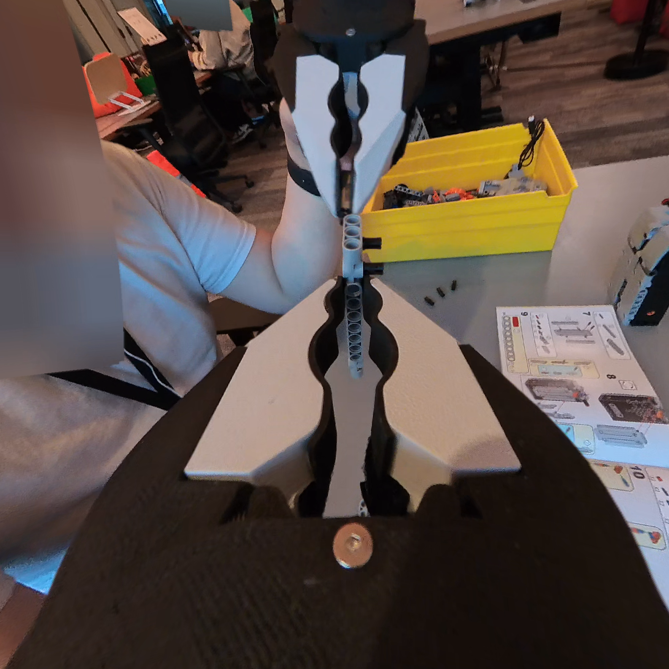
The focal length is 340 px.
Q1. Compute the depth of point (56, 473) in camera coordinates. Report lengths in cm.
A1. 29.3cm

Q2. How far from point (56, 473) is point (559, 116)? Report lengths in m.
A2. 2.945m

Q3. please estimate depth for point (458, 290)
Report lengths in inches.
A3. 17.8in

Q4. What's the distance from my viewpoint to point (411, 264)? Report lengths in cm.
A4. 51.6cm

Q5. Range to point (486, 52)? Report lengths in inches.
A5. 114.9in

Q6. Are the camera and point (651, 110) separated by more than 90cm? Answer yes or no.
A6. Yes

